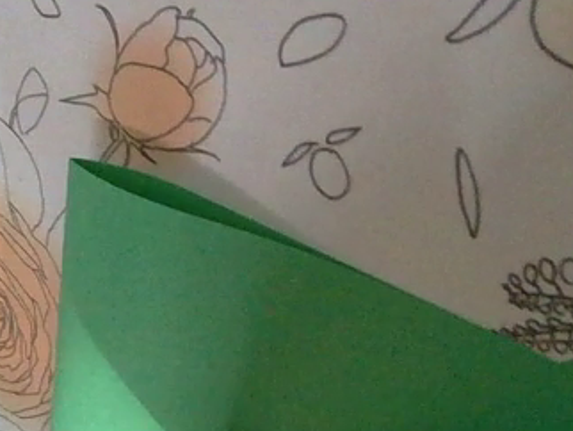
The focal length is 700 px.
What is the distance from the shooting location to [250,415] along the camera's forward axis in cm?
8.7

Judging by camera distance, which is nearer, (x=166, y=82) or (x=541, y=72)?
(x=541, y=72)

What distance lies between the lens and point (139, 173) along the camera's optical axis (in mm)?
88

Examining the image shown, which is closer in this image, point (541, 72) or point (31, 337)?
point (541, 72)

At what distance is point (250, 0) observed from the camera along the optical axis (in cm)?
7.4

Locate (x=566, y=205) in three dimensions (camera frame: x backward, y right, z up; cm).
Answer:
(-6.4, 2.5, 0.1)

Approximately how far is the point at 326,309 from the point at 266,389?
1.4cm

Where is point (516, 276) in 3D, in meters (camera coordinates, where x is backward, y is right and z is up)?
(-0.068, 0.022, -0.006)

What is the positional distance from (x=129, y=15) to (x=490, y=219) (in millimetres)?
48

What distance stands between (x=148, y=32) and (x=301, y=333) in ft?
0.13

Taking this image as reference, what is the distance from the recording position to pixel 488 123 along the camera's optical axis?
0.214 feet

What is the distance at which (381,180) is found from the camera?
0.236ft

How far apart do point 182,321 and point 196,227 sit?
13 mm

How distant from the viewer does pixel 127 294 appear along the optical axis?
9.1 cm

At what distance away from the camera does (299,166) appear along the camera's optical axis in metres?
0.08

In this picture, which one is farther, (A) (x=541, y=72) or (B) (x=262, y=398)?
(B) (x=262, y=398)

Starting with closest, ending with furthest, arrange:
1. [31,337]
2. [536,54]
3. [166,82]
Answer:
[536,54] → [166,82] → [31,337]

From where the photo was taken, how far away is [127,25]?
83 millimetres

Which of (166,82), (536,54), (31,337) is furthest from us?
(31,337)

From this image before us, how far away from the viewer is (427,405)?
0.07 metres

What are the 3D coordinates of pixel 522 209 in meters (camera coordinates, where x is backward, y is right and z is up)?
(-0.066, 0.021, 0.001)

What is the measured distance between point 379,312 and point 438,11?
31 mm

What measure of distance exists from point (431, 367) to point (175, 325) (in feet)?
0.11
